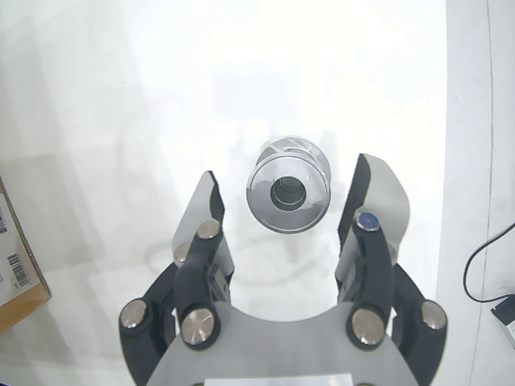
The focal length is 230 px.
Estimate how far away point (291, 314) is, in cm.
20.7
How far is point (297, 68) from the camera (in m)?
0.171
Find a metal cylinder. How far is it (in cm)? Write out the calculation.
Pixel: (289, 181)
Edges: (247, 185), (329, 185)
Span in the image = 329 - 247 = 82 px
Physical span ≈ 4.5 cm
Distance from the camera = focal length * physical span / span in the image = 230 * 4.5 / 82 = 12.6 cm
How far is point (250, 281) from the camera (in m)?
0.206
